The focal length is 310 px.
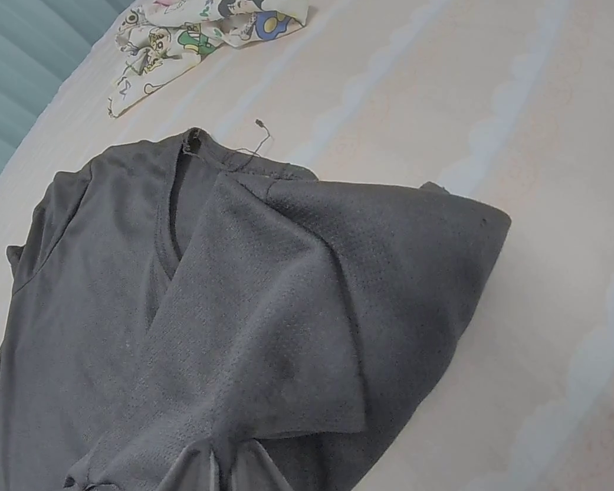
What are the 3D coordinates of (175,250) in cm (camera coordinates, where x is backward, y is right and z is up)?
(-16.4, -7.4, -0.2)

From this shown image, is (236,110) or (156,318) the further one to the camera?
(236,110)

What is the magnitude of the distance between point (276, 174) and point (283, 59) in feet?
0.415

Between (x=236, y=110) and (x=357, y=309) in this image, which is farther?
(x=236, y=110)

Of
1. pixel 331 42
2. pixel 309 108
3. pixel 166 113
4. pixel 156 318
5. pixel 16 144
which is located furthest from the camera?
pixel 16 144

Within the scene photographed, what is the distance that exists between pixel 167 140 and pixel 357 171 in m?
0.148

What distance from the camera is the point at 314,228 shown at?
112mm

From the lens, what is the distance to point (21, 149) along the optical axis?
68.4cm

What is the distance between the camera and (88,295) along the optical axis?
177mm

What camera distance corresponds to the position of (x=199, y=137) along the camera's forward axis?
0.655 ft

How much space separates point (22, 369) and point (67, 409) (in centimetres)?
9.8

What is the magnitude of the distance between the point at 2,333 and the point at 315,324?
14.88 inches

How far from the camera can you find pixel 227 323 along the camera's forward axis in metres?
0.116

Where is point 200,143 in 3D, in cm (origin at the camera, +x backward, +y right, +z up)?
(-19.8, -6.9, 7.2)

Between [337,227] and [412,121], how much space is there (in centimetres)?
8.2

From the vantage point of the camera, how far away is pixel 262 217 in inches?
4.76

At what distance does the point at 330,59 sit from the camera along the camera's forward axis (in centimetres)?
19.8

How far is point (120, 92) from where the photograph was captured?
0.298 metres

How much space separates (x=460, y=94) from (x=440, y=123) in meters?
0.023

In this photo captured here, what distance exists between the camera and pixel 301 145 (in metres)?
0.171

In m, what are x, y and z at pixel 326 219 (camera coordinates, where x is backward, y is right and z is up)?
(-0.109, 0.007, 0.009)

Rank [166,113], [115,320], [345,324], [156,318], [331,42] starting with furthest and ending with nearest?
[166,113] → [331,42] → [115,320] → [156,318] → [345,324]

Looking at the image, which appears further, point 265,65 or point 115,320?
point 265,65
